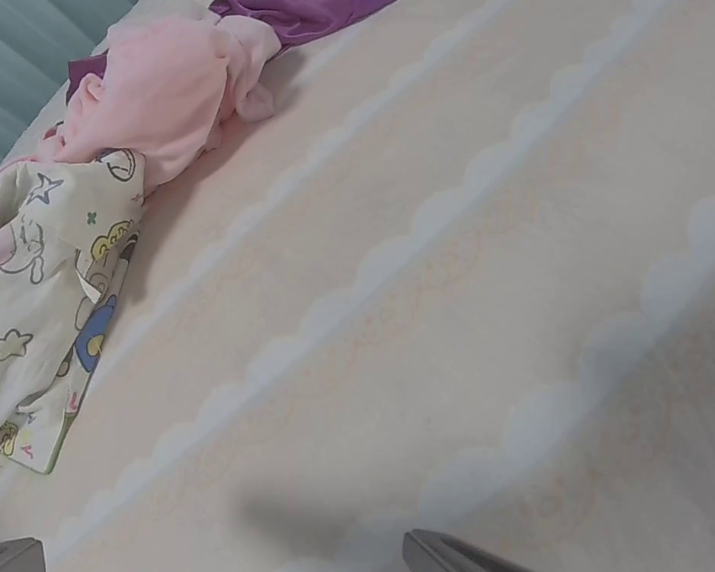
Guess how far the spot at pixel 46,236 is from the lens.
~6 inches
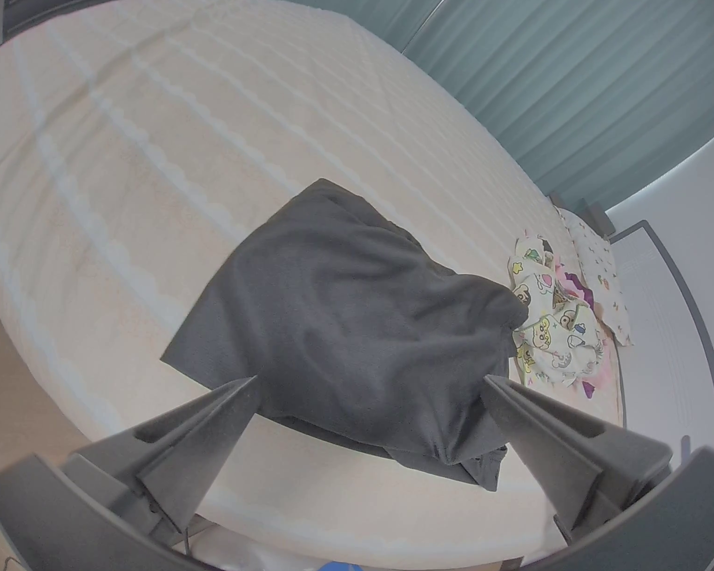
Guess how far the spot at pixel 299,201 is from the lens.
~7 inches
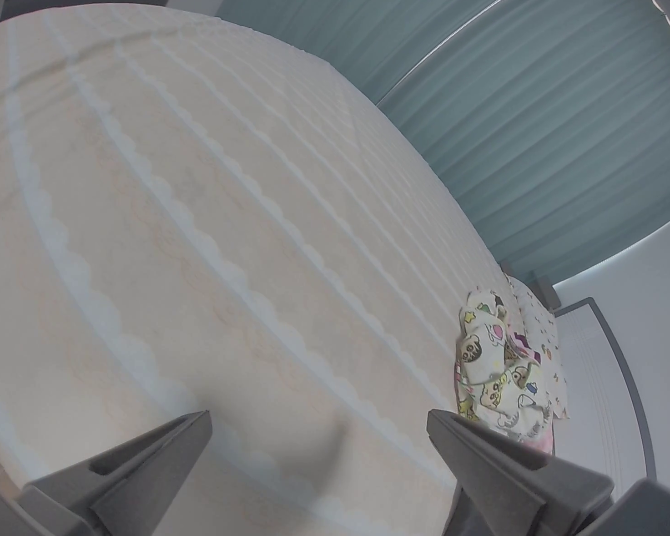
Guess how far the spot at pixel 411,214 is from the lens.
~18 inches
